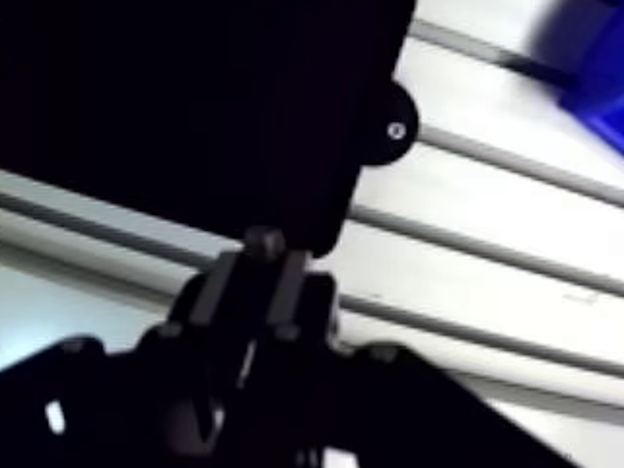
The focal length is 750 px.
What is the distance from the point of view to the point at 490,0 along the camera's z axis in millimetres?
351

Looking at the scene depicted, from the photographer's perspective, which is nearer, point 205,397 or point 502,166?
point 205,397

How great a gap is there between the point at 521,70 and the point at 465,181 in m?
0.065

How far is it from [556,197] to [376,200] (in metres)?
0.097

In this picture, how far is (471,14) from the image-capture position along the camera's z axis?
353 millimetres

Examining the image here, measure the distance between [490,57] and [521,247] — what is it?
104 mm

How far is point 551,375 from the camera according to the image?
421 mm

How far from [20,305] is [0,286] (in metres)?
0.016

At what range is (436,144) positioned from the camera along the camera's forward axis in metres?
0.381

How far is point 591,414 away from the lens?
0.420 meters

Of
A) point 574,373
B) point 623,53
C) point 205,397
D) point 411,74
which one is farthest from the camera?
point 574,373

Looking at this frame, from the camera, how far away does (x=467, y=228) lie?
388 mm

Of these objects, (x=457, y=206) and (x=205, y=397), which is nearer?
(x=205, y=397)

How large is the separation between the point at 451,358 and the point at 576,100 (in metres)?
0.165

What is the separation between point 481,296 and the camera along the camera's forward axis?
0.402m

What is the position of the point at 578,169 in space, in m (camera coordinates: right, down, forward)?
(0.141, -0.034, 0.377)

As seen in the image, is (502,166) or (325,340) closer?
(325,340)

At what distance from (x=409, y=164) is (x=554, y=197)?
0.081 meters

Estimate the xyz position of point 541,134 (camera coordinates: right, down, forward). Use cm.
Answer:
(11.9, -5.1, 37.2)

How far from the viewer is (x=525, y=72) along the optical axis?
0.365 metres

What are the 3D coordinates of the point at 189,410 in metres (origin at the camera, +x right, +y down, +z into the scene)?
(-0.021, 0.031, 0.126)

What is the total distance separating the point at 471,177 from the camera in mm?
380

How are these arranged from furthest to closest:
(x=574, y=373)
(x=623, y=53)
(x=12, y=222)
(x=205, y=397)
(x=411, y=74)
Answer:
1. (x=574, y=373)
2. (x=12, y=222)
3. (x=411, y=74)
4. (x=623, y=53)
5. (x=205, y=397)
